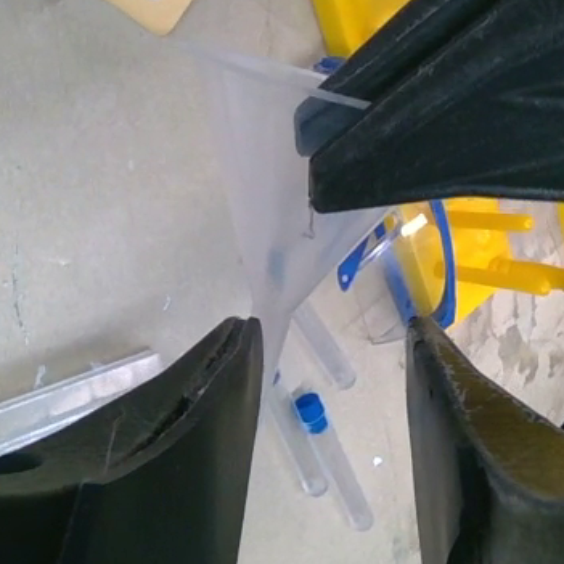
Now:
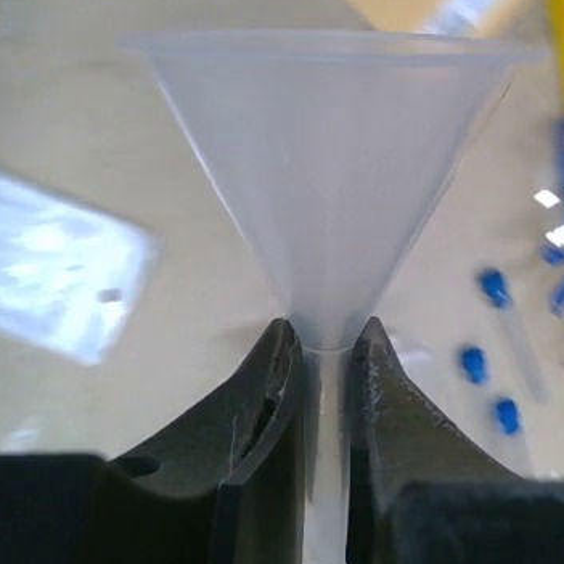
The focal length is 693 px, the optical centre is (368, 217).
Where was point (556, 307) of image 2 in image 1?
[346, 280]
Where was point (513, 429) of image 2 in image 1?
[320, 425]
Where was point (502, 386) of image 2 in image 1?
[301, 378]
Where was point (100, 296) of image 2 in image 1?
out of view
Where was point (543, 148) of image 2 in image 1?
hidden
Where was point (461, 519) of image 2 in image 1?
on the gripper
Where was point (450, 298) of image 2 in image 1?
[217, 291]
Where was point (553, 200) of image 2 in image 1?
hidden
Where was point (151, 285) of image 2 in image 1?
out of view
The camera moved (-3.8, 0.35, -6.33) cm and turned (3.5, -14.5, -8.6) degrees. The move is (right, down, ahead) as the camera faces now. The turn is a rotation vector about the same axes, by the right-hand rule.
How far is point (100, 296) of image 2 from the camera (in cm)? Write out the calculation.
In image 1: out of view, so can't triangulate
Depth by eye ≈ 28.9 cm
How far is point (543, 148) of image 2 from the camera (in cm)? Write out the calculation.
In image 1: hidden, so can't triangulate
Depth by eye ≈ 39.3 cm
